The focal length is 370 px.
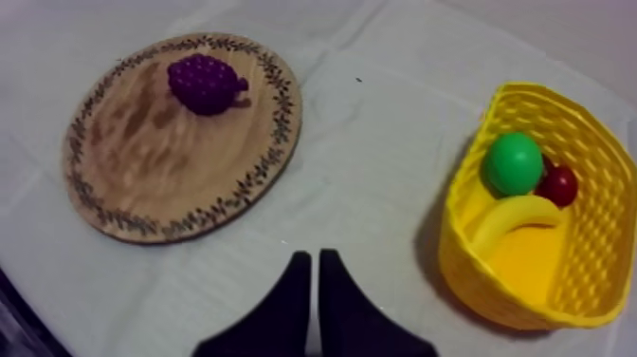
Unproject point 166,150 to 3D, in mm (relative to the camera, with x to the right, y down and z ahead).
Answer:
(-179, -32, 377)

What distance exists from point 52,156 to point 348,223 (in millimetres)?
371

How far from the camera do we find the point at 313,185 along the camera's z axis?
363mm

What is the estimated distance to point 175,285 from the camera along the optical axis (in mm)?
305

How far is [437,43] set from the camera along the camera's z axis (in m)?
0.491

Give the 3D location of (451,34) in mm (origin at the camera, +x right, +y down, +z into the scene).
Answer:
(186, -220, 506)

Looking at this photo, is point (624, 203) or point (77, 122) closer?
point (624, 203)

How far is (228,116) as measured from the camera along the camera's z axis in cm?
40.0

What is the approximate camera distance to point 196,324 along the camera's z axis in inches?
11.38

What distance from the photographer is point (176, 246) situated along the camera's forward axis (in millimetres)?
323

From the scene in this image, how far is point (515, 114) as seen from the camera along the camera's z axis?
0.340 meters

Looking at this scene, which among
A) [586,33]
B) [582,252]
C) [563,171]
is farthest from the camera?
[586,33]

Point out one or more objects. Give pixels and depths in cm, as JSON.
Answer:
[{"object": "round green fruit", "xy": [513, 163], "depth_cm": 32.8}, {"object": "small red fruit", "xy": [559, 187], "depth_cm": 33.4}, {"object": "board", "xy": [161, 161], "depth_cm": 36.9}, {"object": "banana", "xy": [512, 217], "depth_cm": 32.3}, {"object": "basket", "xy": [473, 276], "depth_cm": 23.7}, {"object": "grapes", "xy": [204, 84], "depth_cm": 37.0}]

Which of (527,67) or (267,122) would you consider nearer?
(267,122)

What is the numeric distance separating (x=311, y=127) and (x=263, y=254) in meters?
0.150

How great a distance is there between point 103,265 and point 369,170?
0.287 m

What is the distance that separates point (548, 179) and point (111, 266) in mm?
455

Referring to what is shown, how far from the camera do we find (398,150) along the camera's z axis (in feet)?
1.275
